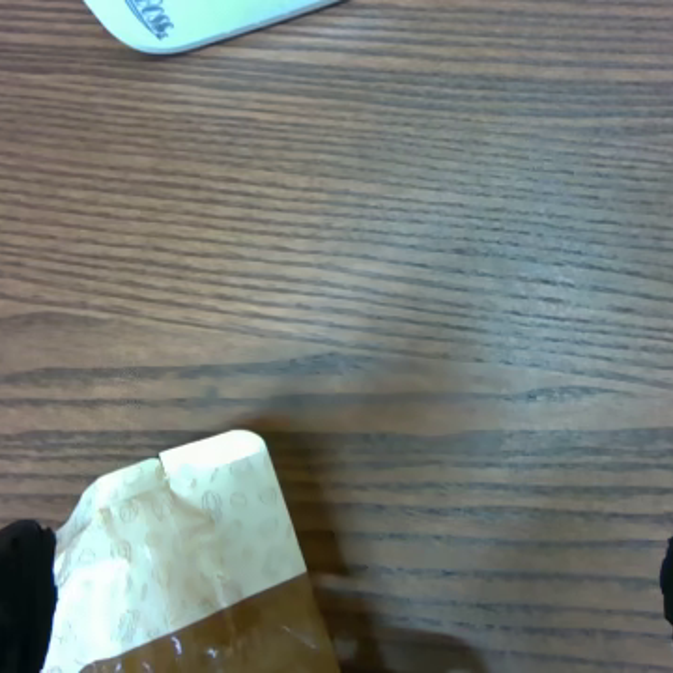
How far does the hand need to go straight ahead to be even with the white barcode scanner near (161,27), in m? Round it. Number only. 0.14
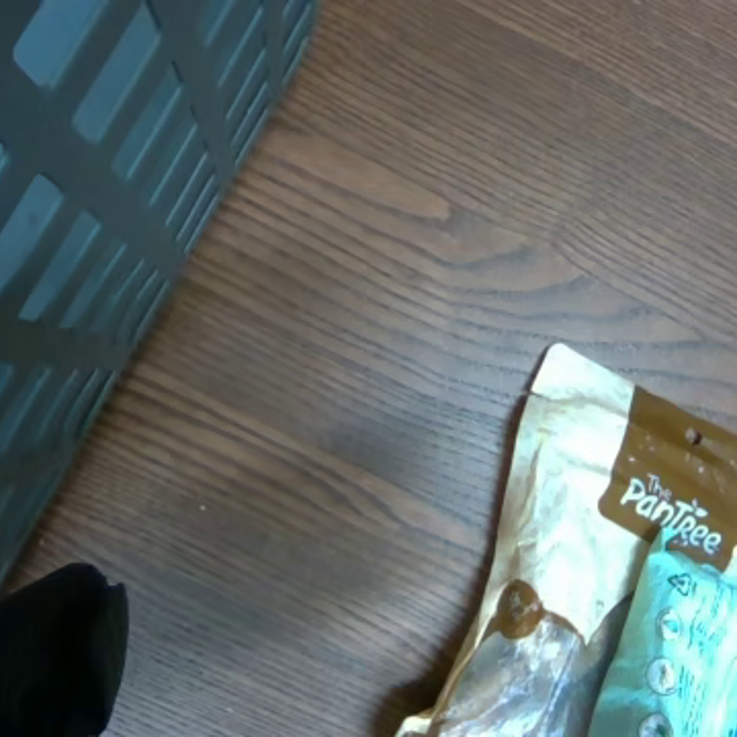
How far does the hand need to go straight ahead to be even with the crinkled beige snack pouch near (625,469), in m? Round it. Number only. 0.16
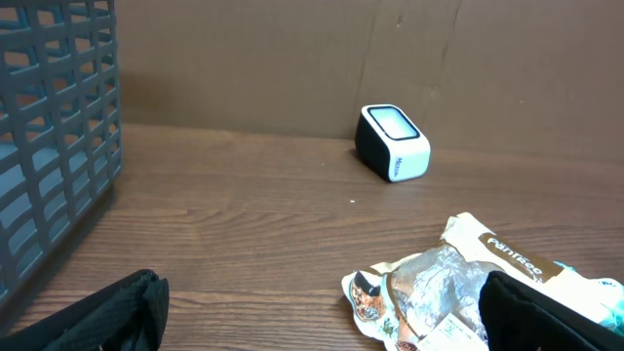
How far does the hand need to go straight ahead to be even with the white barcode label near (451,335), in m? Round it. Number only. 0.10
